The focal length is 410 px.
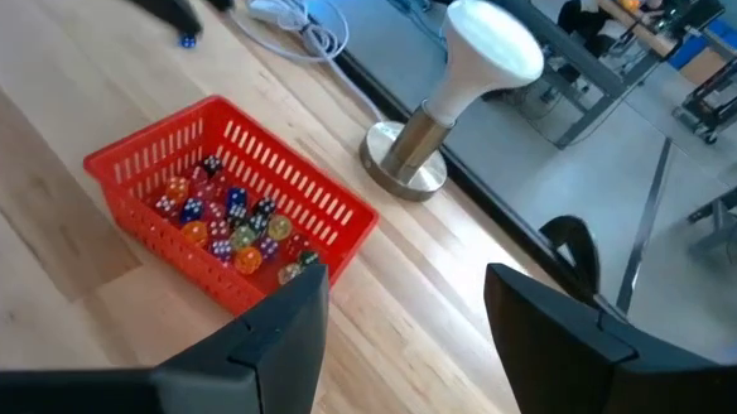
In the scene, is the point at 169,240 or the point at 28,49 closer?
the point at 169,240

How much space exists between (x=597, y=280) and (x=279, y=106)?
0.381 metres

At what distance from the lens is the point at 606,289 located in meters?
1.982

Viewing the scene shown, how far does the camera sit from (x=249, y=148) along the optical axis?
1.029ft

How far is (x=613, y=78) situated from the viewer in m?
2.720

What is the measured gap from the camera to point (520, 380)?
85 mm

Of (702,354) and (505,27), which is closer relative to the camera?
(505,27)

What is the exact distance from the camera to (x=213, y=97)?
297 millimetres

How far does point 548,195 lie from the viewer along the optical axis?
230.2 cm

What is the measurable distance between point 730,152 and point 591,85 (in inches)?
119.87

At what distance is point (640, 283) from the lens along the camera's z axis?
2154mm

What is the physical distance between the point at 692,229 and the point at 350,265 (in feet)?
11.588

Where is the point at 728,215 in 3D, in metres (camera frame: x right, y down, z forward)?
(2.565, 0.059, 2.833)

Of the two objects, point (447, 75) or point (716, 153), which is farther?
point (716, 153)

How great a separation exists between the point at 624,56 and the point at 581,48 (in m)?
0.447

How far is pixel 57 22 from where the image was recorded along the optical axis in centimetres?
35.1

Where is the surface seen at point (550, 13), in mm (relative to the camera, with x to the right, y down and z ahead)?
(1352, -1436, 2985)
